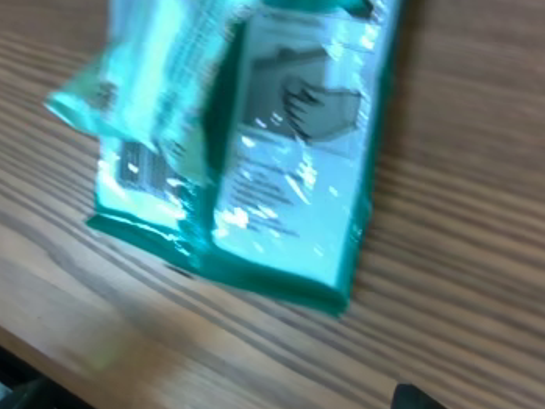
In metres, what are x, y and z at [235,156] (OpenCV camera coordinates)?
(-0.017, -0.021, 0.220)

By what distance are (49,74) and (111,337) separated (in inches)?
6.35

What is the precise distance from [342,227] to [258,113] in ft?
0.189

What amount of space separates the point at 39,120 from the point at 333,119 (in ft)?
0.589

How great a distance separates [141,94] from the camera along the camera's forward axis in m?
0.184

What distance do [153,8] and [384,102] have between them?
88 mm

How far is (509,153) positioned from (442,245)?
0.137 feet

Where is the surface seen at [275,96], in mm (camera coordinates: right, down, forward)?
(1, -43, 203)

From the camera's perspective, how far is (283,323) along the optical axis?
24.7cm

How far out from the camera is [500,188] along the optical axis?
0.622 ft

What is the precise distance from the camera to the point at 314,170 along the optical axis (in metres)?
0.203

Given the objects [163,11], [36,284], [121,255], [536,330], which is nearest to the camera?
[163,11]

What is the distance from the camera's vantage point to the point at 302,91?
197 mm

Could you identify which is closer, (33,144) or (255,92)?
(255,92)

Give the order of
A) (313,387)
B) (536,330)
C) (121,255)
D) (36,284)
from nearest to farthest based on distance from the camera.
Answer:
(536,330), (313,387), (121,255), (36,284)

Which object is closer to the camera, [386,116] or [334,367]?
[386,116]

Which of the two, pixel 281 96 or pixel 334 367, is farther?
pixel 334 367

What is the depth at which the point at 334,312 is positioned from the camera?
0.722ft

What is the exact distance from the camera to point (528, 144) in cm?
18.2

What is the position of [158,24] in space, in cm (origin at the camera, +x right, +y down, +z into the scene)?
(-3.8, -6.0, 16.8)

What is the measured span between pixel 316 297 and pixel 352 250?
0.028 metres

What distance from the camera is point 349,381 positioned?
0.239 metres

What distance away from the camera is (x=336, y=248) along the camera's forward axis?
214mm
